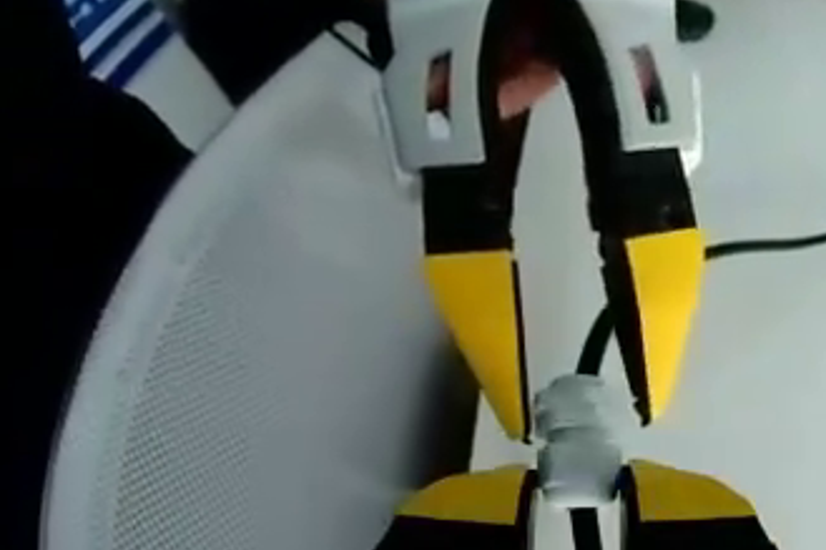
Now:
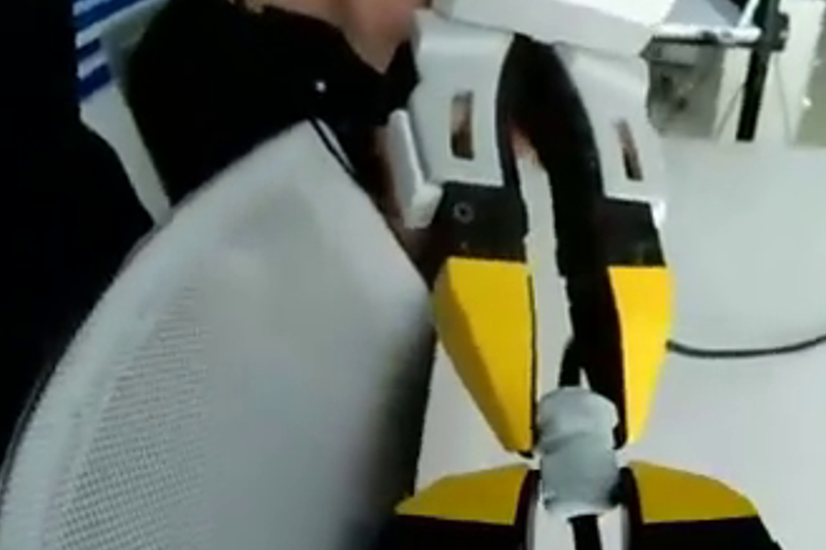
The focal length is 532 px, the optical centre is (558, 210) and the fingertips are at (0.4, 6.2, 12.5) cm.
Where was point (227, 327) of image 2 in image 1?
[268, 271]
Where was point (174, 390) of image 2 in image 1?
[220, 341]
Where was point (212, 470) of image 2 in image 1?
[262, 424]
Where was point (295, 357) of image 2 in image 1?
[344, 291]
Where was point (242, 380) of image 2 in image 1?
[289, 323]
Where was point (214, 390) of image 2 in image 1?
[260, 338]
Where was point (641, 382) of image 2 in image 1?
[662, 361]
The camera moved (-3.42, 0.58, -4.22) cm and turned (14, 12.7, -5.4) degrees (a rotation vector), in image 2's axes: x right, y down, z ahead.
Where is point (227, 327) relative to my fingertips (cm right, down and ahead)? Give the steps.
In image 1: (268, 271)
Lens distortion: too large to triangulate
Estimated depth ≈ 25.7 cm
Right of the camera ≈ -19.0 cm
Down from the camera ≈ 6.7 cm
From the fingertips = (right, down, depth) − fingertips = (-19.0, 6.7, 25.7) − (0.4, 6.2, 12.5) = (-19.4, 0.5, 13.2) cm
Between the fingers? no
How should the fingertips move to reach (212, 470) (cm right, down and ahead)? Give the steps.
In image 1: (262, 424)
Lens distortion: too large to triangulate
Estimated depth ≈ 20.9 cm
Right of the camera ≈ -18.1 cm
Down from the camera ≈ 13.6 cm
From the fingertips = (right, down, depth) − fingertips = (-18.1, 13.6, 20.9) − (0.4, 6.2, 12.5) = (-18.5, 7.4, 8.4) cm
Between the fingers? no
